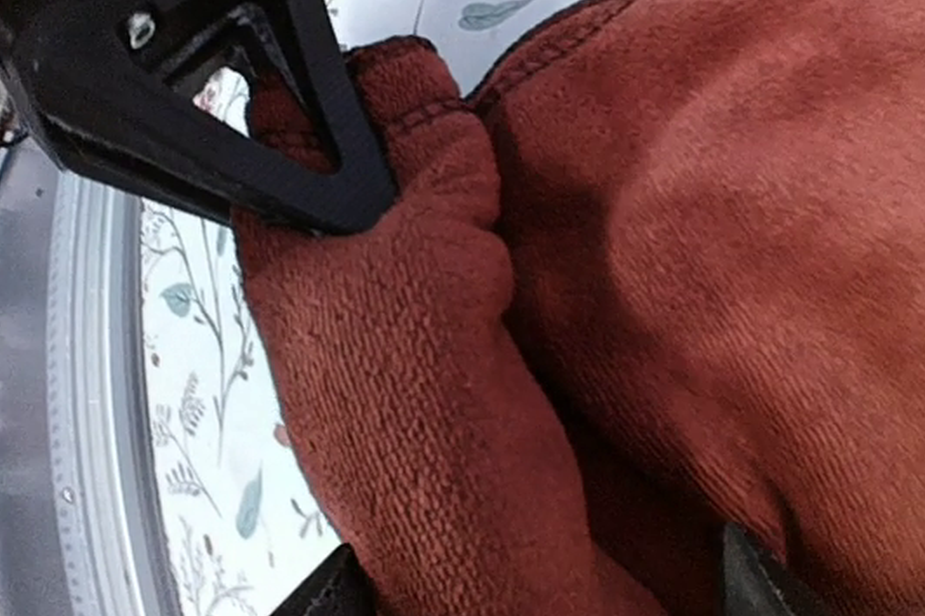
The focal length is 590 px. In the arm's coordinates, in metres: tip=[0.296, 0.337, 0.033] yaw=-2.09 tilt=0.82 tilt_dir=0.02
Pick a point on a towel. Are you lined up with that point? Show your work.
Towel: pixel (738, 254)
Where the gripper would land if lowered vertically: (546, 570)
Error right in the image ≈ 0.033 m
Error up in the image ≈ 0.055 m
Image right, in the arm's axes = (cos(yaw), sin(yaw)) = (cos(-2.09), sin(-2.09)) = (-0.496, -0.868)
Image up, in the arm's axes = (-sin(yaw), cos(yaw)) = (0.868, -0.496)
Move = error right × image right + error up × image up = 0.033 × (-0.496, -0.868) + 0.055 × (0.868, -0.496) = (0.031, -0.056) m
New position = tip + move = (0.296, 0.337) + (0.031, -0.056) = (0.327, 0.281) m
Distance to move = √(0.031² + (-0.056)²) = 0.064 m
Lined up (within 0.02 m)? 0.064 ≥ 0.02, so no
